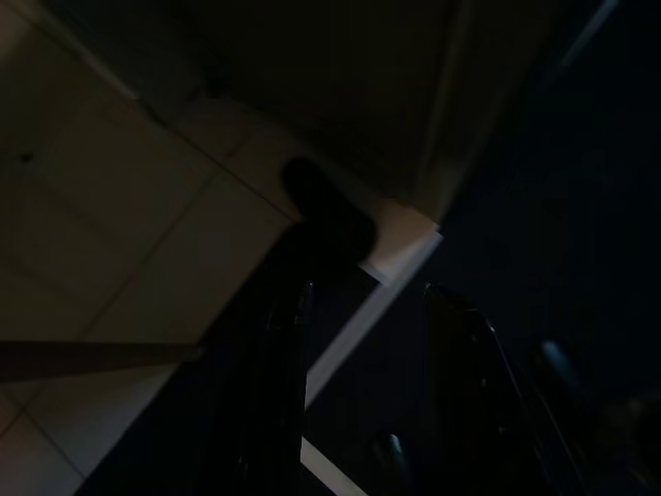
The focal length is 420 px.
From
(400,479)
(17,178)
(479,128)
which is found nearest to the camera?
(479,128)

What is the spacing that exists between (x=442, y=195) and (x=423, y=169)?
0.210 feet

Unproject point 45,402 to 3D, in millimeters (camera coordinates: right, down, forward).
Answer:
(-512, 279, 752)

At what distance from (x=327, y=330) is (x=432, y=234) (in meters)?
0.239

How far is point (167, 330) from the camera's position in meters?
0.746

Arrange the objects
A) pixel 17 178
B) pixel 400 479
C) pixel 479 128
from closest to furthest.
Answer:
1. pixel 479 128
2. pixel 400 479
3. pixel 17 178

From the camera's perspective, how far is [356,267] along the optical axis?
2.356 ft

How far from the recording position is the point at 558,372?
65.1 centimetres

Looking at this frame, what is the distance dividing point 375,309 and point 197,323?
310 mm

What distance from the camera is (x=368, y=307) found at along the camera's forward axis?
700 millimetres

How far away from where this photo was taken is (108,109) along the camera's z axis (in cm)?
87.7

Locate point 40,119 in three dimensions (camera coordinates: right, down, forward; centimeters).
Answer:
(-62.0, -26.9, 89.5)

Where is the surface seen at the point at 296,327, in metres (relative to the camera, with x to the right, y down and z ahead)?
(-0.007, 0.016, 0.085)

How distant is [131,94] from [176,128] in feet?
0.327

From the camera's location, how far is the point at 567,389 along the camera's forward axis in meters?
0.640

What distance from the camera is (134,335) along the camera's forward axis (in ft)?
2.480

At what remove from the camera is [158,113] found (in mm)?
821

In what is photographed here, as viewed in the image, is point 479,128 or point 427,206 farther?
point 427,206

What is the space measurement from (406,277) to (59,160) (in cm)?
74.7

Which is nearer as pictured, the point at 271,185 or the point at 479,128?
the point at 479,128

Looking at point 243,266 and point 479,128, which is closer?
point 479,128

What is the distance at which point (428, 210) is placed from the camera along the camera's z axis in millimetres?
677

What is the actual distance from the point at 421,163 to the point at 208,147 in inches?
18.31
